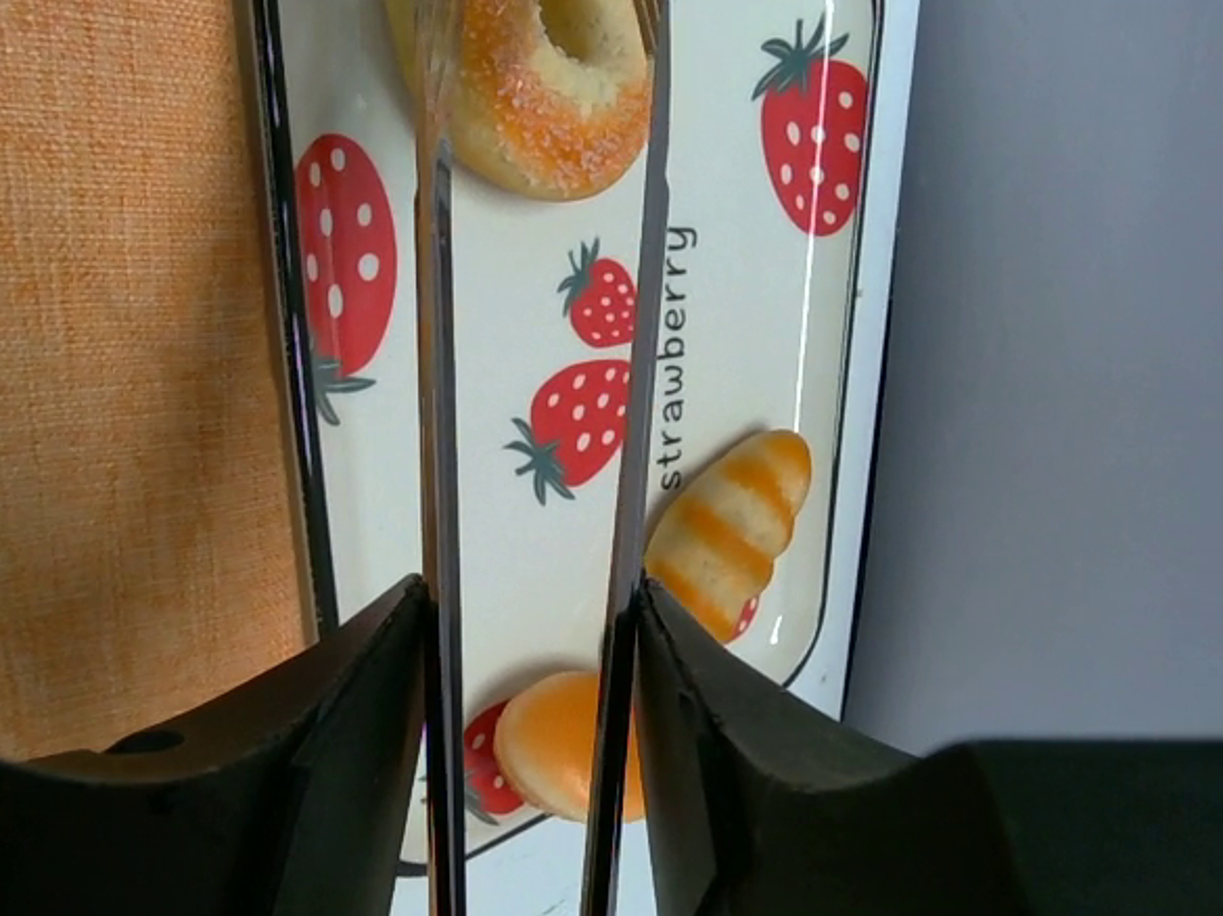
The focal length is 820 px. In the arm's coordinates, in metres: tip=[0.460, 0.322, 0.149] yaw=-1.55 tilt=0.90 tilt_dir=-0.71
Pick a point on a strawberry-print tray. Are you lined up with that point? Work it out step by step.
Strawberry-print tray: pixel (770, 70)
Going straight down, the gripper lands at: (287, 477)
Gap right in the image ≈ 0.207 m
Gap up in the image ≈ 0.137 m
Image right, in the arm's axes = (cos(yaw), sin(yaw)) = (cos(-1.55), sin(-1.55)) = (0.021, -1.000)
Image up, in the arm's axes = (-sin(yaw), cos(yaw)) = (1.000, 0.021)
Move = gap right × image right + gap up × image up = 0.207 × (0.021, -1.000) + 0.137 × (1.000, 0.021) = (0.141, -0.204) m
New position = tip + move = (0.460, 0.322) + (0.141, -0.204) = (0.601, 0.118) m
Distance to move = √(0.141² + (-0.204)²) = 0.248 m
Lined up (within 0.02 m)? 0.248 ≥ 0.02, so no
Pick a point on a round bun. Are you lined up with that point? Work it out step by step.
Round bun: pixel (548, 122)
Going straight down, the gripper lands at: (287, 477)
Gap right in the image ≈ 0.070 m
Gap up in the image ≈ 0.098 m
Image right, in the arm's axes = (cos(yaw), sin(yaw)) = (cos(-1.55), sin(-1.55)) = (0.021, -1.000)
Image up, in the arm's axes = (-sin(yaw), cos(yaw)) = (1.000, 0.021)
Move = gap right × image right + gap up × image up = 0.070 × (0.021, -1.000) + 0.098 × (1.000, 0.021) = (0.099, -0.068) m
New position = tip + move = (0.460, 0.322) + (0.099, -0.068) = (0.559, 0.254) m
Distance to move = √(0.099² + (-0.068)²) = 0.120 m
Lined up (within 0.02 m)? 0.120 ≥ 0.02, so no
